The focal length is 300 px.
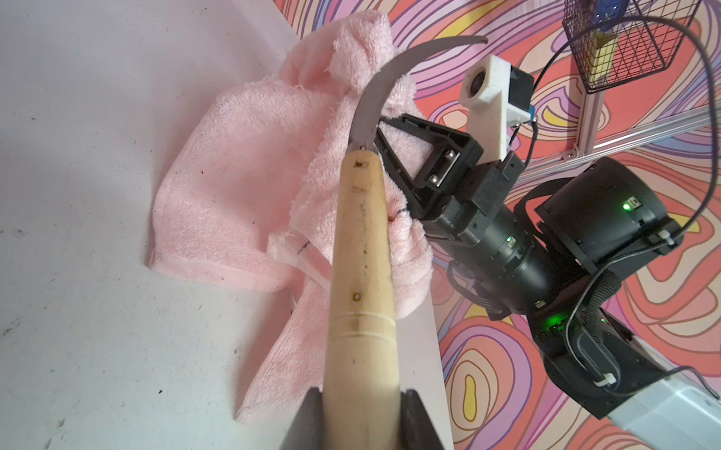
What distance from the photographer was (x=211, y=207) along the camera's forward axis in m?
0.22

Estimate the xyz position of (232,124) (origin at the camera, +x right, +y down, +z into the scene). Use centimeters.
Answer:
(-8.9, -6.5, 21.1)

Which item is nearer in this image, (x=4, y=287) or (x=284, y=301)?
(x=4, y=287)

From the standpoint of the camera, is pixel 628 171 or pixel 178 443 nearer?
pixel 178 443

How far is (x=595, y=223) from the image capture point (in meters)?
0.22

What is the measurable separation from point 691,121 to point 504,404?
74.6 cm

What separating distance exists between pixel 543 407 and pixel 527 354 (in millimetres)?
103

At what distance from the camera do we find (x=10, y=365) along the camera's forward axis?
0.428ft

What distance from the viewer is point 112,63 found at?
0.21 metres

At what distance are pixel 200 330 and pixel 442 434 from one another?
60.0cm

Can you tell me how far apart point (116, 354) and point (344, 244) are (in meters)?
0.15

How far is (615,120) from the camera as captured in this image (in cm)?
72.9

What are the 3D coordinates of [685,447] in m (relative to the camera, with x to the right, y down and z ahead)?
(0.241, 0.155, 0.223)

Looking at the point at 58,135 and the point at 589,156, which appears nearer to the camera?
the point at 58,135

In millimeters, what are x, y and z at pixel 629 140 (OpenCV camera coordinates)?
(661, -192, 759)

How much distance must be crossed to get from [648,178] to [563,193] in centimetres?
72.9

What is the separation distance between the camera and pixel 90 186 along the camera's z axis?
176 millimetres

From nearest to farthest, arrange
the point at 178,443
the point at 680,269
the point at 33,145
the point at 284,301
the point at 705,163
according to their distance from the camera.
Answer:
the point at 33,145 → the point at 178,443 → the point at 284,301 → the point at 680,269 → the point at 705,163

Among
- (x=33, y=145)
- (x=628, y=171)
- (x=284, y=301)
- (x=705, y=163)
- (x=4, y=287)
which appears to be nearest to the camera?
(x=4, y=287)

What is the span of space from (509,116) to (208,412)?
0.30 m

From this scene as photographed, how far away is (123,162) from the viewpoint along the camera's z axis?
0.20m

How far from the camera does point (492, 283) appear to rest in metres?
0.24

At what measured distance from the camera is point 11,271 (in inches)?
5.46
